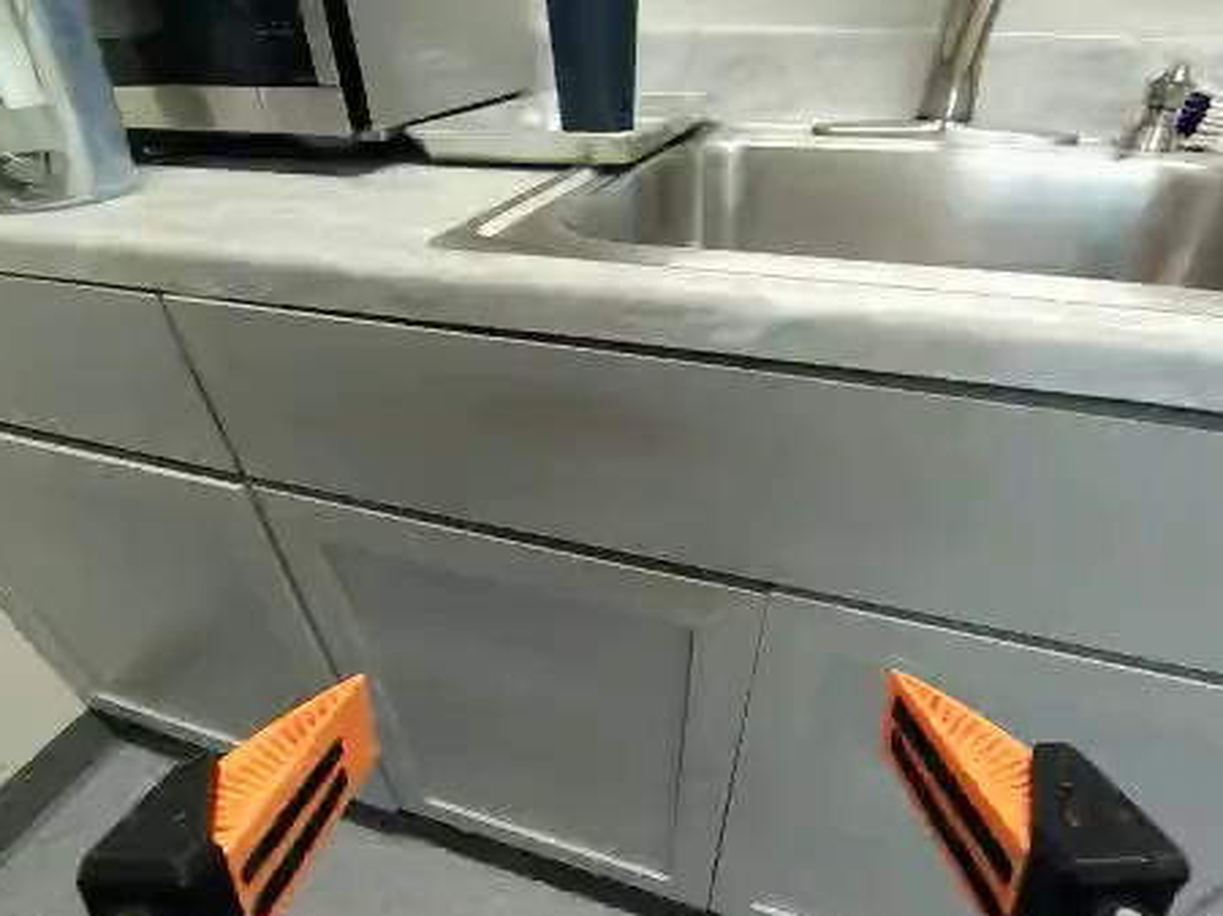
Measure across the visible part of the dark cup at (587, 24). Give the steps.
Actual size: about 7.1 cm
Edge pixels: (550, 24), (637, 24)
Size in the image = 637 - 550 = 87 px
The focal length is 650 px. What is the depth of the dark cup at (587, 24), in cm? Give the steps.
Depth = focal length * actual size / size in the image = 650 * 7.1 / 87 = 53.0 cm
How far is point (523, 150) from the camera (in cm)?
57.3
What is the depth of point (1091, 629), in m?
0.386
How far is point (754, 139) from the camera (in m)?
0.661
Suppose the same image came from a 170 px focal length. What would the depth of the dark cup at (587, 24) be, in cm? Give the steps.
Depth = focal length * actual size / size in the image = 170 * 7.1 / 87 = 13.9 cm
